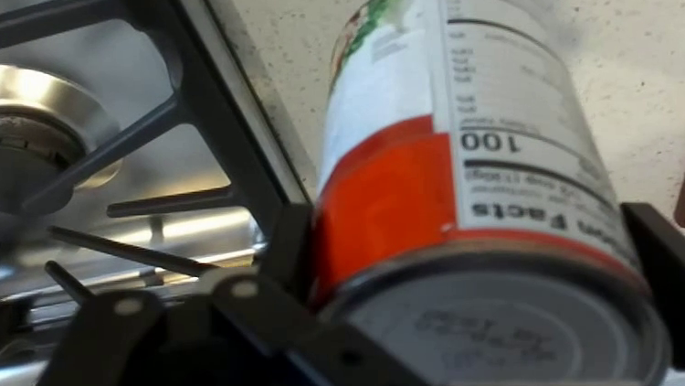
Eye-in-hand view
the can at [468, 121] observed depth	14.1cm
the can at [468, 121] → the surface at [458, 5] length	4.7cm
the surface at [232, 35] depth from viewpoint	32.8cm
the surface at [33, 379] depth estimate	49.1cm
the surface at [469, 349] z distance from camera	13.5cm
